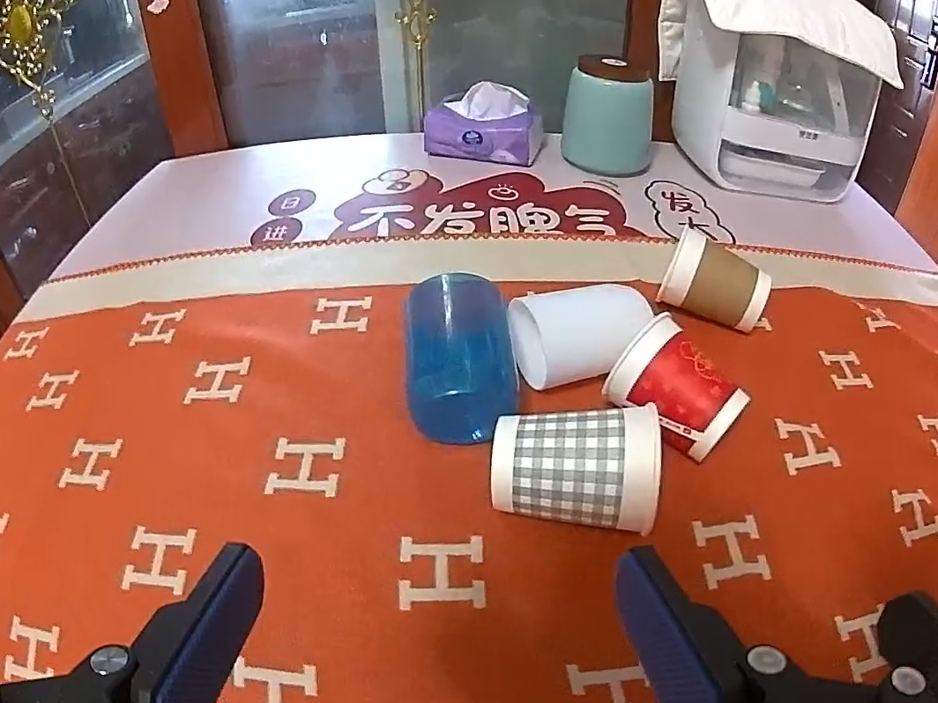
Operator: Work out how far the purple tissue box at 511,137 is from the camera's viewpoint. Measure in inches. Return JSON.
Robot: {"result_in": 23.8}
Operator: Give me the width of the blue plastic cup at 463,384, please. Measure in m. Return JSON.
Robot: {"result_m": 0.067}
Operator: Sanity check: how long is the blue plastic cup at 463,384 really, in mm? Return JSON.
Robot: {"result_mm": 117}
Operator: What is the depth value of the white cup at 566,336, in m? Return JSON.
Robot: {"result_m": 0.344}
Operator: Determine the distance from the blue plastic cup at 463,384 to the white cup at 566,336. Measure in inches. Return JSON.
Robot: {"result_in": 3.2}
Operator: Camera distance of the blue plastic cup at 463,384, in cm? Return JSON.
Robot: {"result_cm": 31.6}
